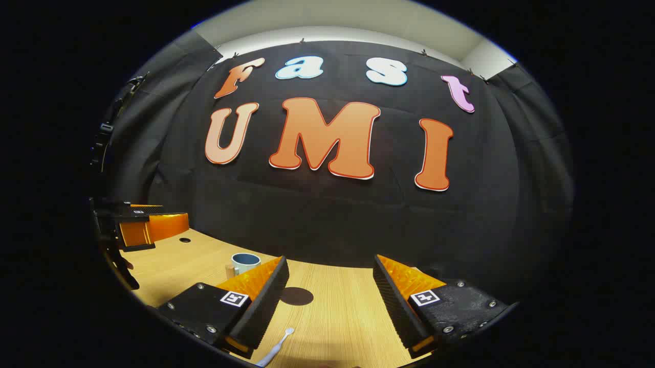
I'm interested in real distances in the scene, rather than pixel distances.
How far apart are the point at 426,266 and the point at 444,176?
431 millimetres

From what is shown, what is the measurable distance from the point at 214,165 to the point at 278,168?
33.0cm

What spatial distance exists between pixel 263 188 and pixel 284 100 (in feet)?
1.313

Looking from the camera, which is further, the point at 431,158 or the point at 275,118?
the point at 275,118

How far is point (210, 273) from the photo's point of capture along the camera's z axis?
1.064 ft

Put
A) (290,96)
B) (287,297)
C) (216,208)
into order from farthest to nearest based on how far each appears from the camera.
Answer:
(216,208) > (290,96) > (287,297)

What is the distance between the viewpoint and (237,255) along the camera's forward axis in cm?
34.5

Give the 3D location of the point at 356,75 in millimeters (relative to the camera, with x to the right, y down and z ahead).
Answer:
(110, -526, 508)

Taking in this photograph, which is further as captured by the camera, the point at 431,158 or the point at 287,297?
the point at 431,158

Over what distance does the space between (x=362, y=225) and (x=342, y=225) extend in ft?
0.221

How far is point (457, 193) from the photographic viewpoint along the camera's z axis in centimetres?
48.9

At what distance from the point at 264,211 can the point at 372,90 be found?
2.179ft

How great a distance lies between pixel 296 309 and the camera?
0.283 m

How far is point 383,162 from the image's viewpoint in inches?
20.04

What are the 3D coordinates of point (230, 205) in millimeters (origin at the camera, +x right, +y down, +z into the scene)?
(-409, 77, 580)

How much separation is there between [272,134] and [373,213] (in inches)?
18.96

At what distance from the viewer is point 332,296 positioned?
0.365m

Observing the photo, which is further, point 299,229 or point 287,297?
point 299,229

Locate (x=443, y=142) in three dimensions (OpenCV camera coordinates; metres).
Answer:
(0.429, -0.200, 0.479)

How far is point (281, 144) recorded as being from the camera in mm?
541

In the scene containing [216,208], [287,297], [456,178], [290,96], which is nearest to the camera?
[287,297]

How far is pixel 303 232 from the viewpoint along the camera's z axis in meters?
0.564

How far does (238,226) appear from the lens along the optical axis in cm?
58.5
